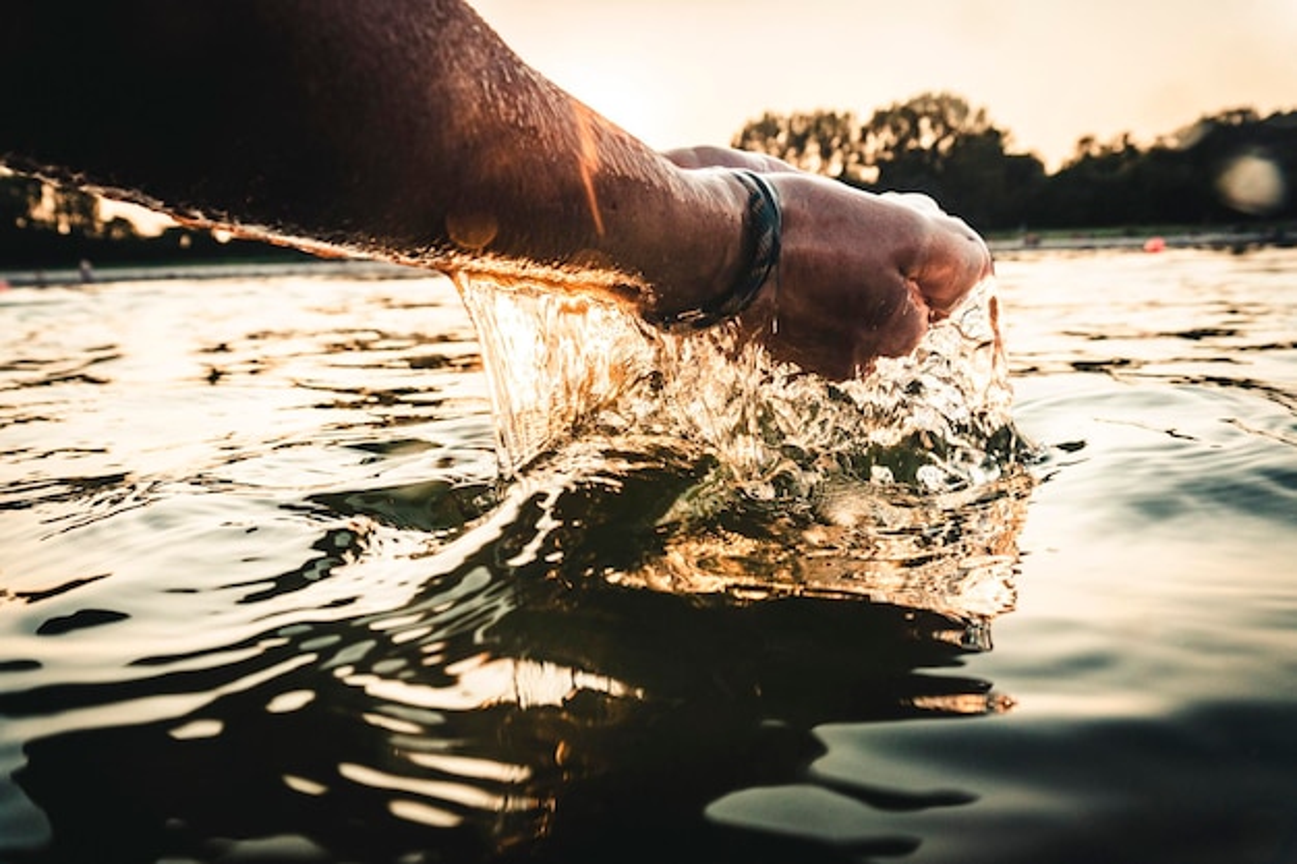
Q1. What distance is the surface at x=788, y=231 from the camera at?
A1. 42.6 centimeters

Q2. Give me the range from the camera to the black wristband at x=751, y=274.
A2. 42.5 centimeters

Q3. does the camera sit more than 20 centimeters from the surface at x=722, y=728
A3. yes

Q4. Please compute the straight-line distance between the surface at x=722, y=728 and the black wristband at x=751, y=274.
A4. 18.7 centimeters

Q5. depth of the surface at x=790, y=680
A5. 39.2 centimeters

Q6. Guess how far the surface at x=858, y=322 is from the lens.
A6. 44.1 centimeters

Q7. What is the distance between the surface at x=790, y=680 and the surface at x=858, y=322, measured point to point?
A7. 15.9 centimeters

